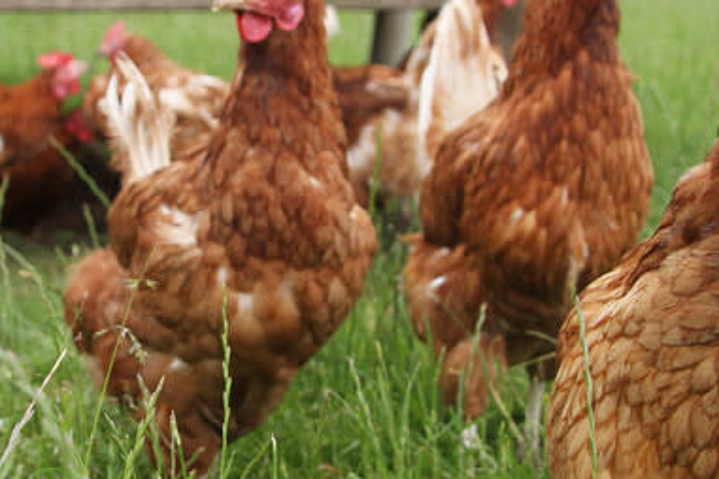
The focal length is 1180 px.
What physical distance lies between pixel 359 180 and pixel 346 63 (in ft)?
10.4

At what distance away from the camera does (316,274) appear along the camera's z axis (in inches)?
84.3

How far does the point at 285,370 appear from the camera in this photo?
2.21 meters

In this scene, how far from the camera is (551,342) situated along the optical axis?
2.58m

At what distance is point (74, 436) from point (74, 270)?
0.82 meters

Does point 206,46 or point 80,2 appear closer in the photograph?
point 80,2

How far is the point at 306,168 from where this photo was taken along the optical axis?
7.11 ft

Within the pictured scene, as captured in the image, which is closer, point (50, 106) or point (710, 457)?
point (710, 457)

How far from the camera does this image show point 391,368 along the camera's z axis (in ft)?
8.62

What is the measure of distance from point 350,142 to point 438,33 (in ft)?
2.08

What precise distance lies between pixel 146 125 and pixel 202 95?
119 centimetres

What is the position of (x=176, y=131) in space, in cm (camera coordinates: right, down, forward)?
(-59, -35, 380)

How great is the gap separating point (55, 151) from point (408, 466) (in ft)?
9.11

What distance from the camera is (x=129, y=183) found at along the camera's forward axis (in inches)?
99.8

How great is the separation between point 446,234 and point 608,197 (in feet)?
1.35

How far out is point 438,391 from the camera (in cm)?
253

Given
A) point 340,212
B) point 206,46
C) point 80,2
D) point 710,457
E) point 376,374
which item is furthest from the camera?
point 206,46

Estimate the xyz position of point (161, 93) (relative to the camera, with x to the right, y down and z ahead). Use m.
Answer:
(-0.61, -0.45, 3.63)

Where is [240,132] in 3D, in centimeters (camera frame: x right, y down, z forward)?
(-22, -20, 218)

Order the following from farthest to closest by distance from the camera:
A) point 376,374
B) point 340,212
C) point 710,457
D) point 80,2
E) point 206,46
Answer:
point 206,46
point 80,2
point 376,374
point 340,212
point 710,457

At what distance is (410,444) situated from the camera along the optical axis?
87.3 inches

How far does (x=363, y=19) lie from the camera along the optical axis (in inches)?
383

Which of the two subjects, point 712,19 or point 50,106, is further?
point 712,19
